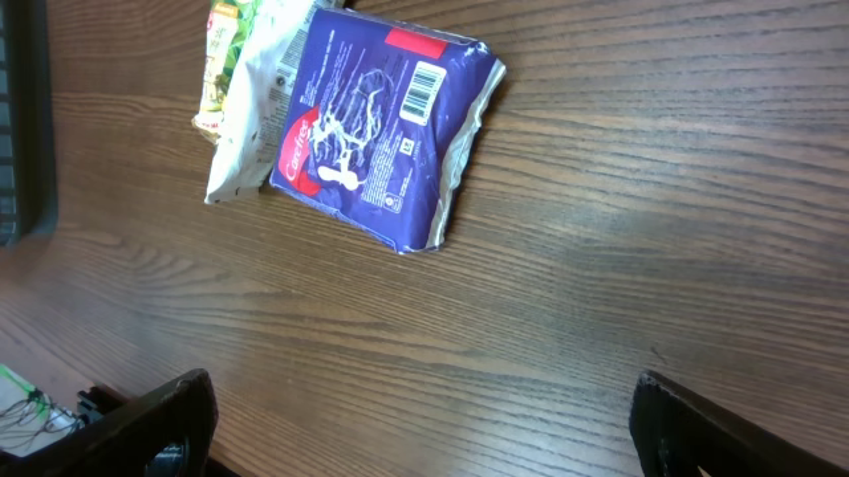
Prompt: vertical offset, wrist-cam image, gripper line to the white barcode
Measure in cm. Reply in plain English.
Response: You need 4.3 centimetres up.

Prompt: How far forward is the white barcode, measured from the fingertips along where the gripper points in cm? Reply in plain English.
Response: Around 18.1 centimetres forward.

